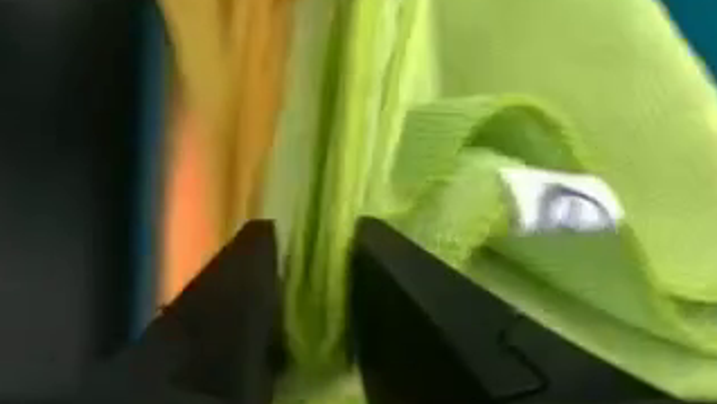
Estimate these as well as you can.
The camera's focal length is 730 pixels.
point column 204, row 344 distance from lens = 6.8 centimetres
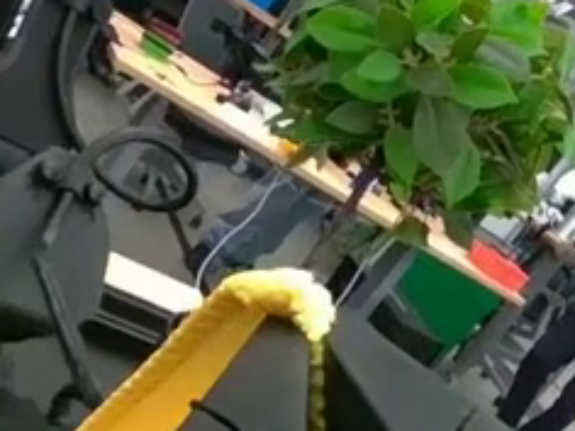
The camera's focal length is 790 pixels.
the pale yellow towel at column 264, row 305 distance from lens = 9.9 centimetres
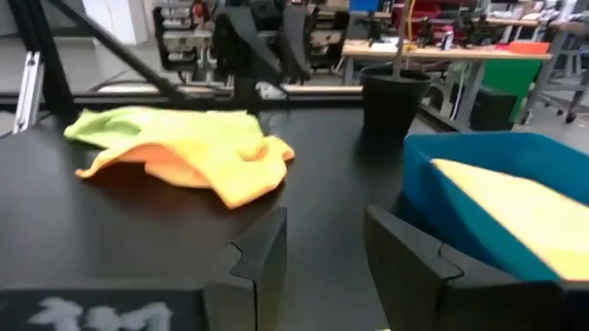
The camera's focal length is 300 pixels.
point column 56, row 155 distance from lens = 40.7 centimetres
